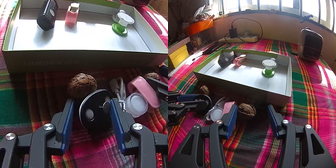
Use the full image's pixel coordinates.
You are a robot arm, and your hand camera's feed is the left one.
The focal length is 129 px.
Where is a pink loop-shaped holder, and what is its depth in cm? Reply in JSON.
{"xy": [144, 91], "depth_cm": 14.3}
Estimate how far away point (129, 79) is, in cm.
17.5
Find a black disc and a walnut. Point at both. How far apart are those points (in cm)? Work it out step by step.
Black disc: pixel (94, 111), depth ≈ 11.2 cm
Walnut: pixel (82, 85), depth ≈ 11.5 cm
Difference in the image plane ≈ 2.6 cm
Depth difference = 11.5 - 11.2 = 0.3 cm
Total distance = sqrt(difference in the image plane^2 + depth difference^2) = sqrt(2.6^2 + 0.3^2) = 2.6 cm
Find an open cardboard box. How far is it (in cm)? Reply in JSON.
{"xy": [83, 59], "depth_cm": 14.0}
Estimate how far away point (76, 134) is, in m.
0.11
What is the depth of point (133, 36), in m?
0.25
